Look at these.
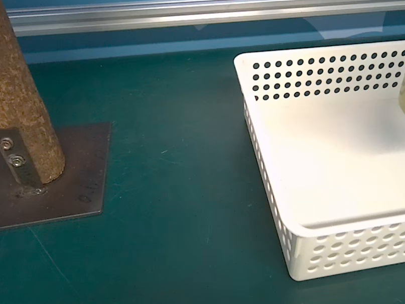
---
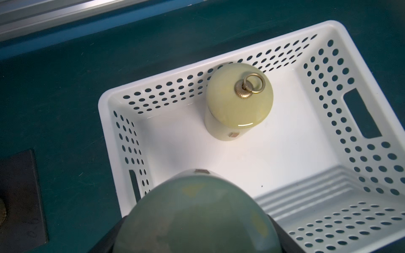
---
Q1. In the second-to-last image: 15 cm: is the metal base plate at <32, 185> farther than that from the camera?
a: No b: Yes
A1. b: Yes

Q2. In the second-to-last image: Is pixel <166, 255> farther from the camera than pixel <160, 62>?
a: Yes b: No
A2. b: No

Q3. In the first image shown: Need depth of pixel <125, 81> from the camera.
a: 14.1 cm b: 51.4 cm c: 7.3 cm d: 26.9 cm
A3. b: 51.4 cm

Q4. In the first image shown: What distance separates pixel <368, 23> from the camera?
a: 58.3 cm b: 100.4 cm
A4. a: 58.3 cm

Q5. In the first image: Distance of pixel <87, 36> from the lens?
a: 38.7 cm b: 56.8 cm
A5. b: 56.8 cm

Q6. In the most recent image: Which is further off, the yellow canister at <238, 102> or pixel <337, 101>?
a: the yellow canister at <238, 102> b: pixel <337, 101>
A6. b: pixel <337, 101>

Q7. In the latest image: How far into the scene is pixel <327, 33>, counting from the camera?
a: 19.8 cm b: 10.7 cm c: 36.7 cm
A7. a: 19.8 cm

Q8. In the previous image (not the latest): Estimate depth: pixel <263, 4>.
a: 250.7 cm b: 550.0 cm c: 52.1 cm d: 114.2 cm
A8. c: 52.1 cm

